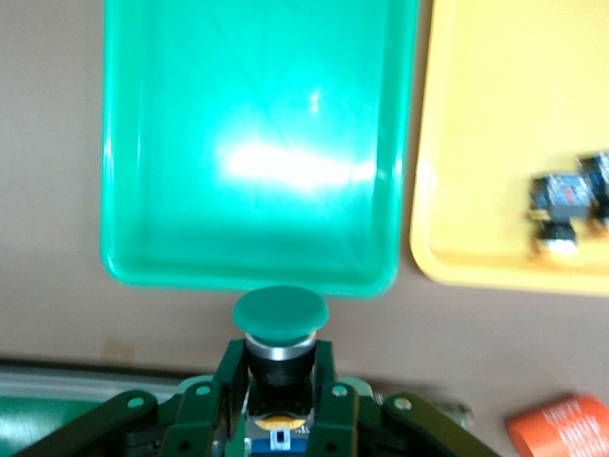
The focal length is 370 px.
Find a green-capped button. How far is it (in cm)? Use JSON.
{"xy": [280, 314], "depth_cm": 14.9}
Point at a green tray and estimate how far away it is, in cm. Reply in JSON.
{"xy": [257, 113], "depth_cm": 32.3}
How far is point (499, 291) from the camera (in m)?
0.34
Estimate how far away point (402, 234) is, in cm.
33.5
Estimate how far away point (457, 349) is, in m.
0.35
